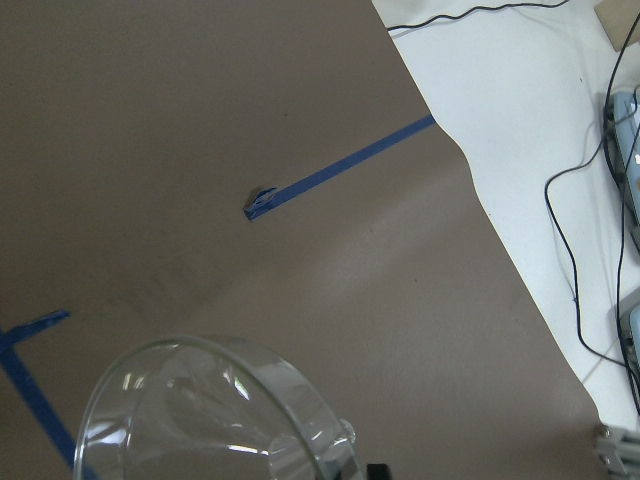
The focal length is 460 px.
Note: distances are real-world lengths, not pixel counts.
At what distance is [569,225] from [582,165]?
0.366 ft

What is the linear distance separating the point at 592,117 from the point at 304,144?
60.3 cm

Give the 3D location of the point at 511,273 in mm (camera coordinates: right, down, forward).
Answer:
(188, 31, 456)

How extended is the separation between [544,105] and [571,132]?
0.064m

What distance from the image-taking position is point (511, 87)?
2.238ft

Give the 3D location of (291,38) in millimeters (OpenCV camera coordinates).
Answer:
(-24, -175, 398)

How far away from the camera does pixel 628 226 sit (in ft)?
2.439

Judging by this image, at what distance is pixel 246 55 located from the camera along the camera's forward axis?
376 millimetres

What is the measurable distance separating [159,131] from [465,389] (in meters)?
0.328

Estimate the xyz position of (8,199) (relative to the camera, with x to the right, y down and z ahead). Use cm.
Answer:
(-19.2, -2.6, 28.6)

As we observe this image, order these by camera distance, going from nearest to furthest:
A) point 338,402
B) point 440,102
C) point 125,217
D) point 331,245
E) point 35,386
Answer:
point 35,386
point 125,217
point 338,402
point 331,245
point 440,102

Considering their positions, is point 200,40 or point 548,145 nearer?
point 200,40

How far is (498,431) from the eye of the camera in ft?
1.353

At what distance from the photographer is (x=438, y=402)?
0.391 meters

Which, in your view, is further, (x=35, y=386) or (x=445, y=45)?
(x=445, y=45)

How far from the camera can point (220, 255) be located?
33.6 cm

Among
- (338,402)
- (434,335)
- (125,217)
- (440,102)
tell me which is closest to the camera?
(125,217)

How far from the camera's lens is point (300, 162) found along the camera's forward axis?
0.379 metres

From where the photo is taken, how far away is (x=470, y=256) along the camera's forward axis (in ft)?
1.435

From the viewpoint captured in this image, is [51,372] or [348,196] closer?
[51,372]

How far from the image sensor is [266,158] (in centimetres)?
36.6

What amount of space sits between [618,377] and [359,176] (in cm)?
54.2

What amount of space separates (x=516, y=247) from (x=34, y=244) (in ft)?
1.821
